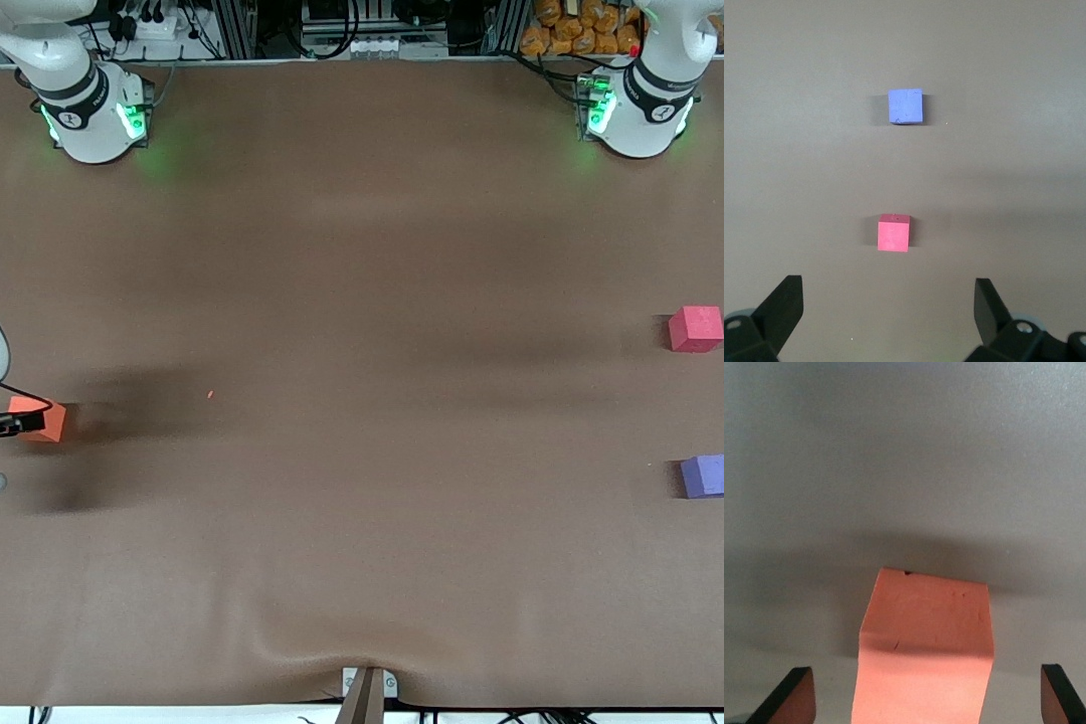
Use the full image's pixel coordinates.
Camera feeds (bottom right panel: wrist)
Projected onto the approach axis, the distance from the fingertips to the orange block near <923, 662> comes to 0.012 metres.
